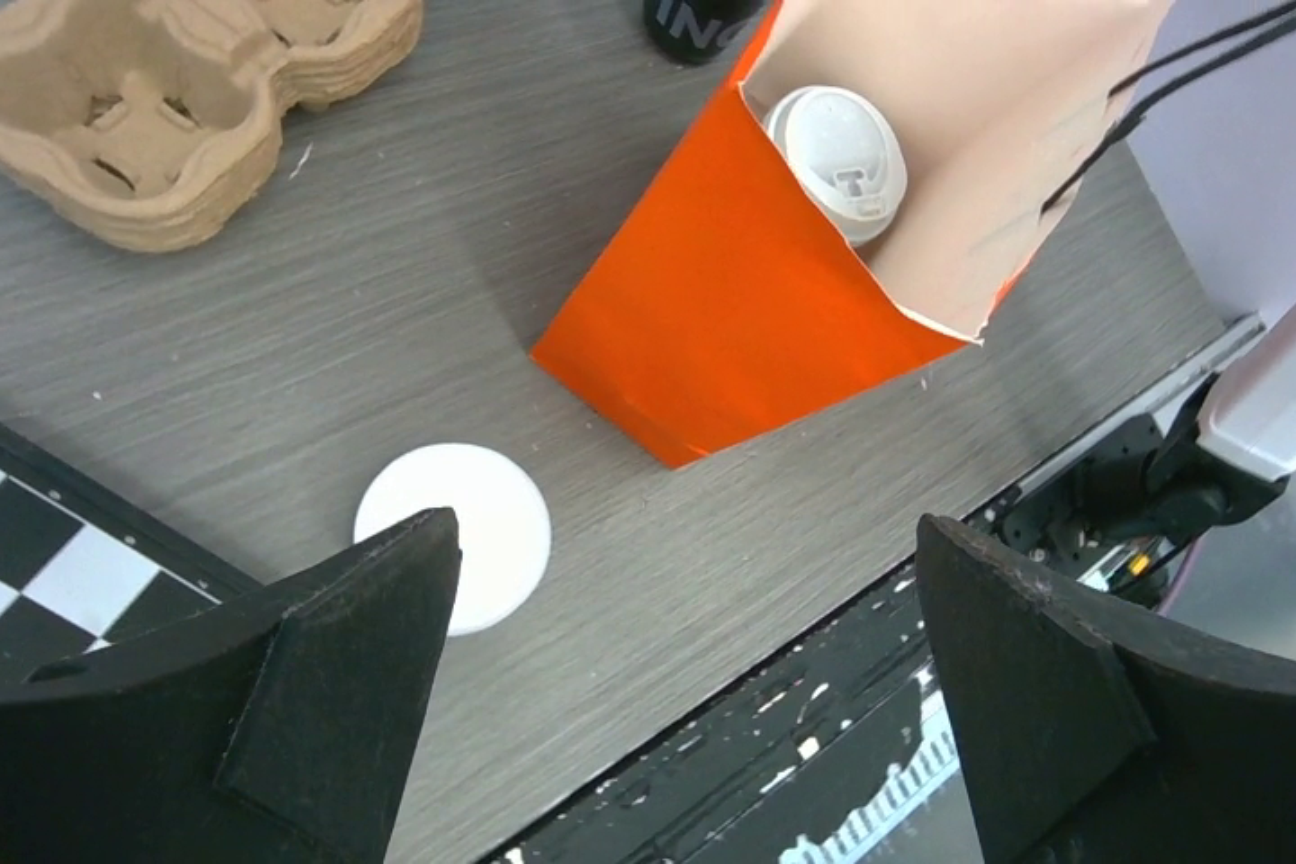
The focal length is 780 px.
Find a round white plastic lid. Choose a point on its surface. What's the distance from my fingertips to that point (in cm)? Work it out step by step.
Where the fingertips would meet: pixel (685, 530), depth ≈ 14.9 cm
Round white plastic lid: pixel (467, 477), depth ≈ 38.3 cm
Ahead = object depth - fingertip depth = 38.3 - 14.9 = 23.4 cm
Right of the fingertips ≈ -11.1 cm
Down from the fingertips ≈ 0.2 cm
Distance = √(ahead² + right² + down²) = √(23.4² + (-11.1)² + 0.2²) = 25.9 cm
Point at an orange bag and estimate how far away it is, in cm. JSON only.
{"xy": [728, 324], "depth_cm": 31.1}
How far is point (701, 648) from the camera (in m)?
0.457
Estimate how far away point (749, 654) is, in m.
0.468
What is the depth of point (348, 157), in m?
0.437
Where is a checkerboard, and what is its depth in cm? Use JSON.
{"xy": [54, 585], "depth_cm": 32.9}
